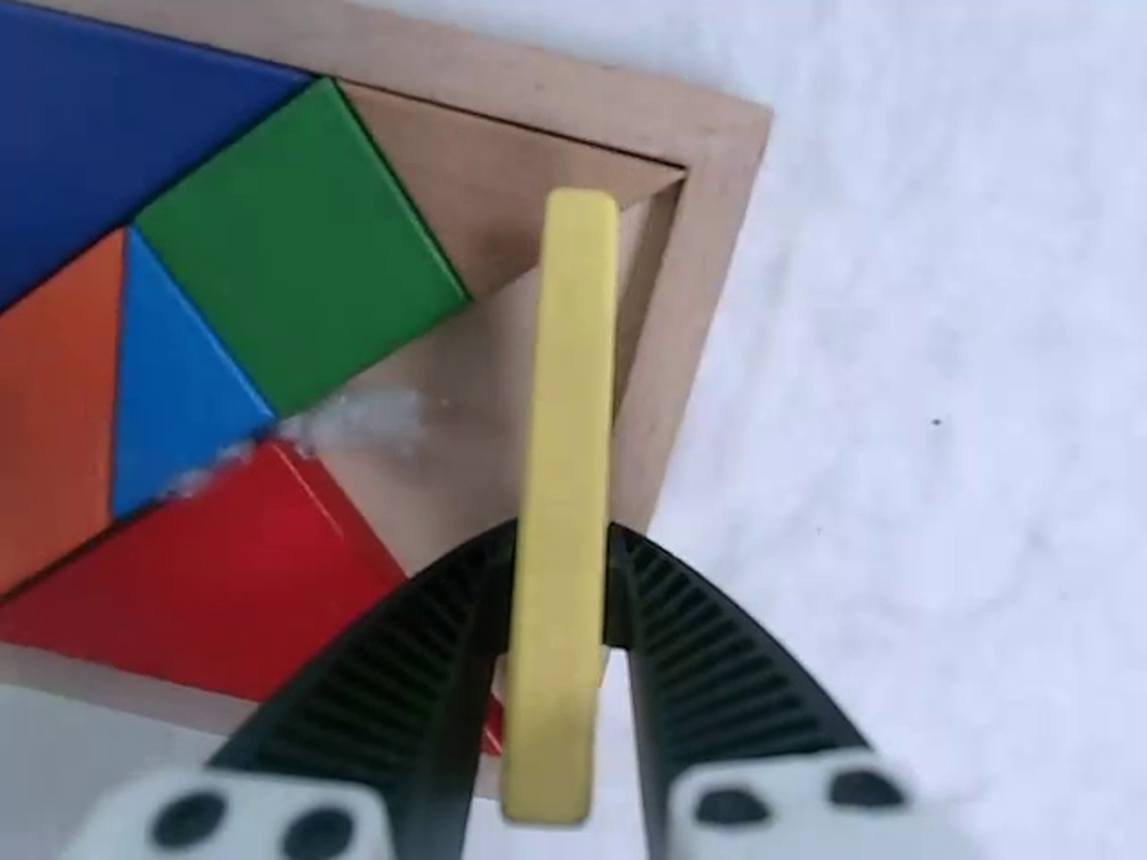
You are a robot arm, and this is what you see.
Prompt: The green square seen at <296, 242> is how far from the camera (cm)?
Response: 11.4

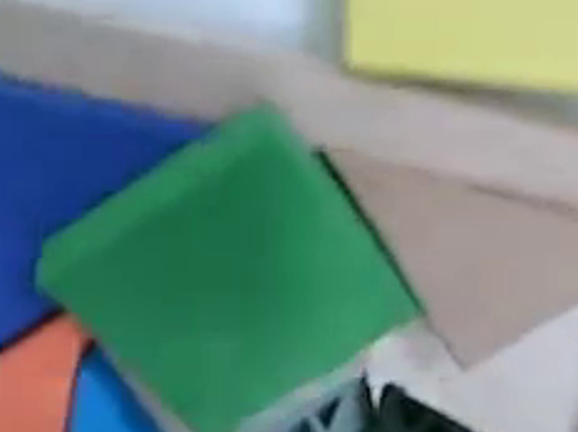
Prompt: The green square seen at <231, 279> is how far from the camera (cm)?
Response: 14.1

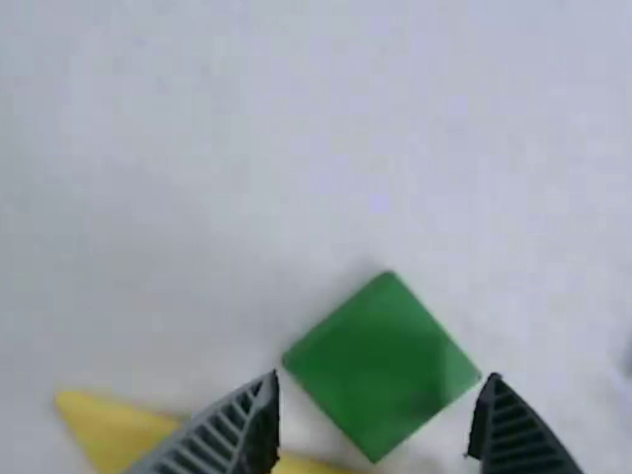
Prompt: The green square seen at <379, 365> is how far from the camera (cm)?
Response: 13.4

